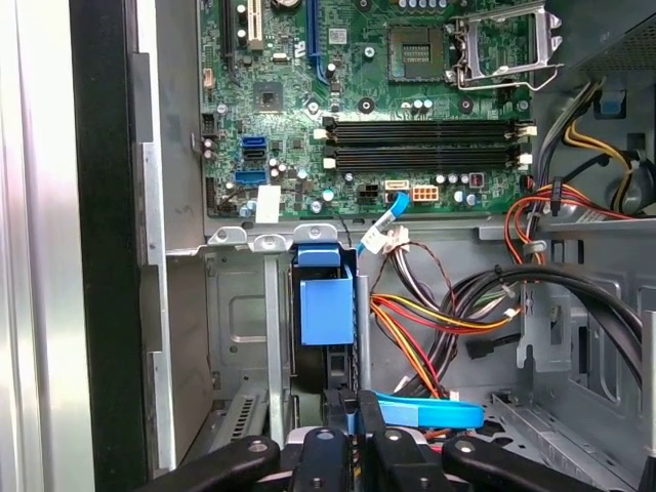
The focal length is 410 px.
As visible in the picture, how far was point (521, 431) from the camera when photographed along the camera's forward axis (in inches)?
10.53

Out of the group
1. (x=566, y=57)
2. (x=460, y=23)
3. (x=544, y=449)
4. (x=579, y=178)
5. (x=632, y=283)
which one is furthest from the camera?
(x=579, y=178)

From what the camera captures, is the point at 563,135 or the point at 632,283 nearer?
the point at 632,283

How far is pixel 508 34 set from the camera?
30.0cm

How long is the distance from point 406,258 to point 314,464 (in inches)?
8.50

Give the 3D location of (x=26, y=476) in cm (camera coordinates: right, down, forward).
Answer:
(-23.6, 17.6, 31.4)

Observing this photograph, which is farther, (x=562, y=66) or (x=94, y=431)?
(x=562, y=66)

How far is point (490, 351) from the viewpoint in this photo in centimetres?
32.1

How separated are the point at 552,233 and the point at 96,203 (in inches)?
10.64

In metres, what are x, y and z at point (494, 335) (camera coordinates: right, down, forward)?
(0.133, 0.067, 0.321)

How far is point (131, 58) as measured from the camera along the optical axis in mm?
141

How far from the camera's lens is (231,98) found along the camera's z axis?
0.292m

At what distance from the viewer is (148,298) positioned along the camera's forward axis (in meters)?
0.147

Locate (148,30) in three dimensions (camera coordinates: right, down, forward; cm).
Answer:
(-6.5, -8.0, 14.5)

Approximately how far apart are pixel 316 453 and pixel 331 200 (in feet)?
0.715

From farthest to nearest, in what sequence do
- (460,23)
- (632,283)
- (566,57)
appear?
(460,23)
(566,57)
(632,283)

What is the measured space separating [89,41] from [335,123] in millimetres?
178

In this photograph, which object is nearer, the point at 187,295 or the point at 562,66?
the point at 187,295

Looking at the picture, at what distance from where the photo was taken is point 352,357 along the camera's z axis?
6.68 inches

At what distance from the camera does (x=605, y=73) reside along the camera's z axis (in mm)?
279

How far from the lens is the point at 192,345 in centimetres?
26.1

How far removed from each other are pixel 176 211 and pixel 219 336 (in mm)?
114

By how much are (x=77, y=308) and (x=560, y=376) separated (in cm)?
36.1
